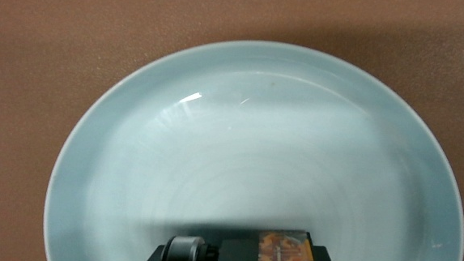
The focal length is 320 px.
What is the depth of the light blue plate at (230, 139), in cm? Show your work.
Physical span ≈ 16.9 cm
Edges: (54, 168), (453, 178)
Apparent span = √((453 - 54)² + (178 - 168)²) = 399 px
Distance = focal length × physical span / apparent span = 320 × 16.9 / 399 = 13.6 cm
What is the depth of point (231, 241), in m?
0.139
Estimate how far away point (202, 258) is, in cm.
13.1
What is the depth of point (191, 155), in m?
0.144
